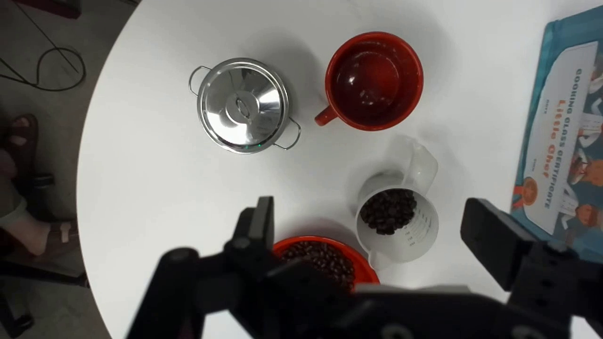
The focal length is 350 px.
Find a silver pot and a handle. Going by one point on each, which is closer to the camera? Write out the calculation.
Silver pot: pixel (241, 98), depth ≈ 36.9 cm
Handle: pixel (292, 145), depth ≈ 44.4 cm
Compare the depths: 36.9 < 44.4
Closer to the camera: silver pot
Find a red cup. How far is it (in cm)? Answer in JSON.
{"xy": [373, 79], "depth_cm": 41.3}
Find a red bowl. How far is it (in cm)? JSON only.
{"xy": [365, 274], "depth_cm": 44.4}
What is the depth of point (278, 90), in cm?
36.4
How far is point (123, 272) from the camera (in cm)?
52.4
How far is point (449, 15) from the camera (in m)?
0.388
